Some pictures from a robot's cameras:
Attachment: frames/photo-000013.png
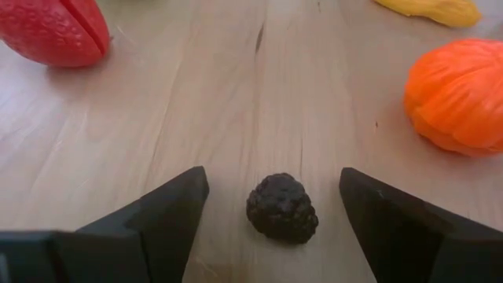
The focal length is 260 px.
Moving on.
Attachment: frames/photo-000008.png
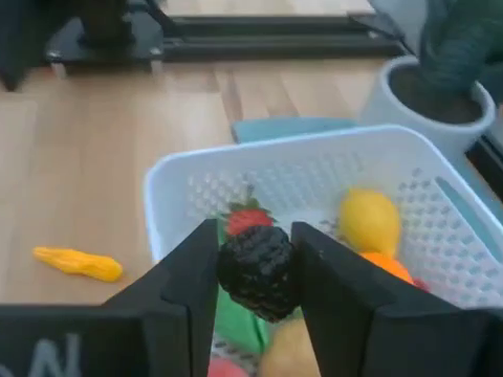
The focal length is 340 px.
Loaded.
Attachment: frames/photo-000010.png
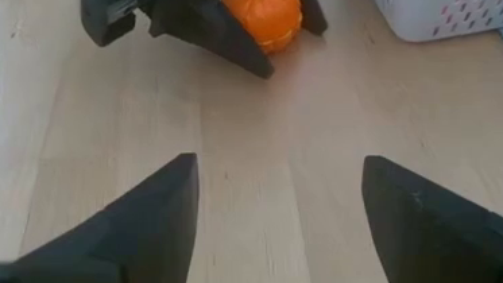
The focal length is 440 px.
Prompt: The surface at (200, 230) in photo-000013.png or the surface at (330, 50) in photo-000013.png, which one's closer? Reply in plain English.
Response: The closer one is the surface at (200, 230) in photo-000013.png.

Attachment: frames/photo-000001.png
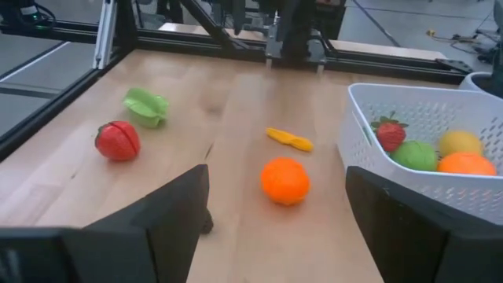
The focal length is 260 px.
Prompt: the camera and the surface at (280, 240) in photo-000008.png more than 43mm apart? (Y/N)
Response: Y

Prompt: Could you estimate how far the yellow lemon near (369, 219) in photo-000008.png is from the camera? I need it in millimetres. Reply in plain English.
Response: Maybe 255mm.

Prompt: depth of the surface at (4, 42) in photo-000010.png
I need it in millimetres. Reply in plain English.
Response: Estimated at 313mm.

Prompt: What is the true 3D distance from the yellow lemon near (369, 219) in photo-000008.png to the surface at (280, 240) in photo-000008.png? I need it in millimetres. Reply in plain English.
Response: Roughly 175mm in a straight line.

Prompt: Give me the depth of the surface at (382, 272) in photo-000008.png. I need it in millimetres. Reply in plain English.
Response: The surface at (382, 272) in photo-000008.png sits about 75mm away.

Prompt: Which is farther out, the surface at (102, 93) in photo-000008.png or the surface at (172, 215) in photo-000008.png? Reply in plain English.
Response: That would be the surface at (102, 93) in photo-000008.png.

